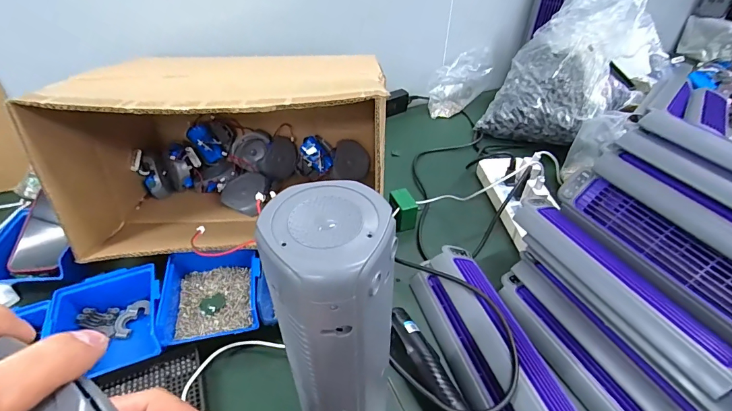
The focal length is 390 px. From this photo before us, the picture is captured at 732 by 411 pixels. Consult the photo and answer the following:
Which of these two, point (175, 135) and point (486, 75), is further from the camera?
point (486, 75)

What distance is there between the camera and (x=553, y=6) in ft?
3.022

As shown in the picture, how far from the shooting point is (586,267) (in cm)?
48.4

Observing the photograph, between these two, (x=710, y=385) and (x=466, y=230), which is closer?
(x=710, y=385)

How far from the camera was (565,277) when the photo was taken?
20.10 inches

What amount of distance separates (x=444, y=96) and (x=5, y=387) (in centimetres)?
98.9

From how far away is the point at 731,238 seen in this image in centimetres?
41.4

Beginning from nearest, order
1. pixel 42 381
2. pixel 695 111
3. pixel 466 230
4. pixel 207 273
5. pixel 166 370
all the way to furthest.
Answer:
pixel 42 381
pixel 166 370
pixel 207 273
pixel 466 230
pixel 695 111

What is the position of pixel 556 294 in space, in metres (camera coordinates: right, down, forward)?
(0.259, 0.121, 0.524)

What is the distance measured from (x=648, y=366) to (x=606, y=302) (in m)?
0.076

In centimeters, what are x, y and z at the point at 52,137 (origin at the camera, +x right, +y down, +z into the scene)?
(-38.7, -8.4, 47.8)

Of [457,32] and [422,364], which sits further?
[457,32]

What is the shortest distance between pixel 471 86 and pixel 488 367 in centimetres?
79.1

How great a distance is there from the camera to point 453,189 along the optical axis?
0.741 metres

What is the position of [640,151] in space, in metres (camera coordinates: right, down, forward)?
(0.334, -0.065, 0.469)

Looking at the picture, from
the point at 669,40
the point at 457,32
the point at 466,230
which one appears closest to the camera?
the point at 466,230

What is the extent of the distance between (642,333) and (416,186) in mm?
418

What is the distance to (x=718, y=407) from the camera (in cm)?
36.2

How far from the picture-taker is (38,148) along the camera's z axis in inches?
17.90

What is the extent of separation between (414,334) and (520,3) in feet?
2.955

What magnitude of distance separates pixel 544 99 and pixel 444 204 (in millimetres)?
330

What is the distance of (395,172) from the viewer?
30.74 inches

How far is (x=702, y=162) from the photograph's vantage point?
1.494ft
